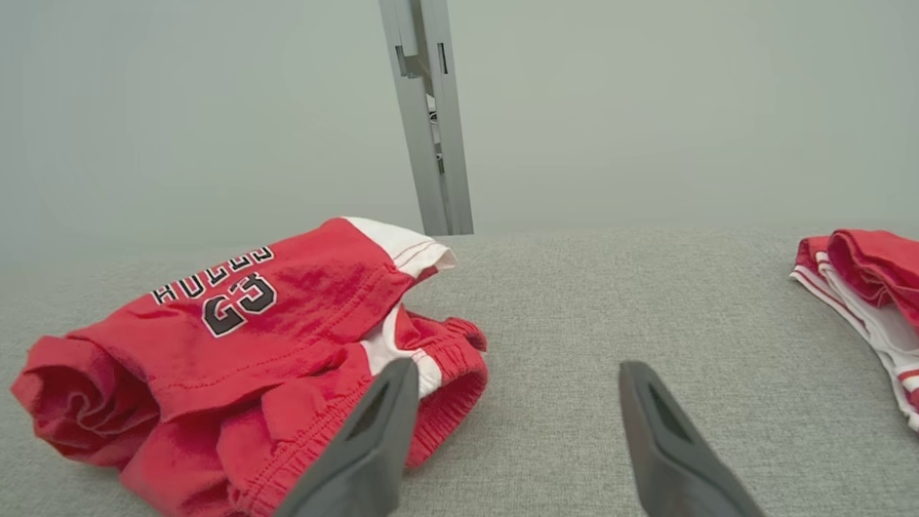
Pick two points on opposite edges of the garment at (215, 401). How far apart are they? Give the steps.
Actual span: about 17.5 cm
Edges: (70, 457), (433, 320)
Apparent span = sqrt((433 - 70)^2 + (457 - 320)^2) = 388 px
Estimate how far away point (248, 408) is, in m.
0.216
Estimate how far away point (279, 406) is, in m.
0.202
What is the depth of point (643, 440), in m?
0.087
